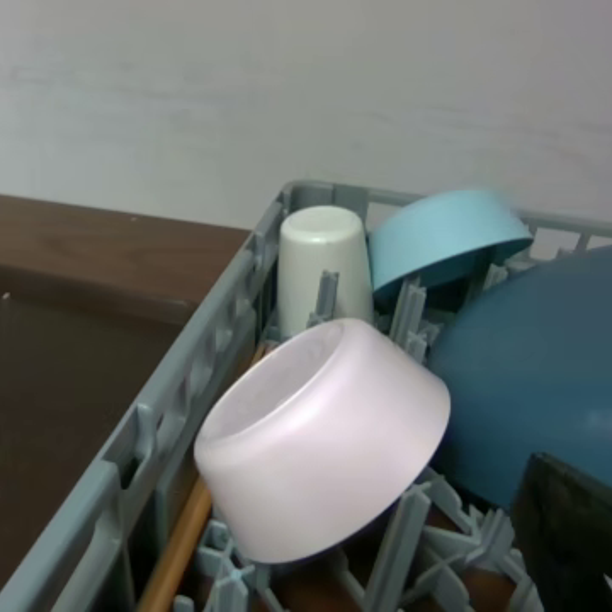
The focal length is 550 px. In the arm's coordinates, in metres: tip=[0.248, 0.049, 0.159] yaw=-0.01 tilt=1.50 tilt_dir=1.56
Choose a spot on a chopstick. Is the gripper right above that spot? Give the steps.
Chopstick: pixel (179, 543)
Spot straight below the gripper: below the image
Error right in the image: about -0.020 m
Error up in the image: about 0.095 m
Image right, in the arm's axes = (cos(yaw), sin(yaw)) = (cos(-0.01), sin(-0.01)) = (1.000, -0.010)
Image up, in the arm's axes = (-sin(yaw), cos(yaw)) = (0.010, 1.000)
Move = error right * image right + error up * image up = -0.020 * (1.000, -0.010) + 0.095 * (0.010, 1.000) = (-0.019, 0.095) m
New position = tip + move = (0.248, 0.049) + (-0.019, 0.095) = (0.229, 0.144) m
Length of the move = sqrt((-0.019)^2 + 0.095^2) = 0.097 m
Lined up (within 0.02 m)? 0.097 >= 0.02, so no
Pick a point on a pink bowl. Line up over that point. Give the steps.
Pink bowl: pixel (323, 432)
Spot straight below the gripper: below the image
Error right in the image: about 0.035 m
Error up in the image: about 0.089 m
Image right, in the arm's axes = (cos(yaw), sin(yaw)) = (cos(-0.01), sin(-0.01)) = (1.000, -0.010)
Image up, in the arm's axes = (-sin(yaw), cos(yaw)) = (0.010, 1.000)
Move = error right * image right + error up * image up = 0.035 * (1.000, -0.010) + 0.089 * (0.010, 1.000) = (0.036, 0.089) m
New position = tip + move = (0.248, 0.049) + (0.036, 0.089) = (0.284, 0.138) m
Length of the move = sqrt(0.036^2 + 0.089^2) = 0.096 m
Lined up before the move (within 0.02 m)? 0.096 >= 0.02, so no
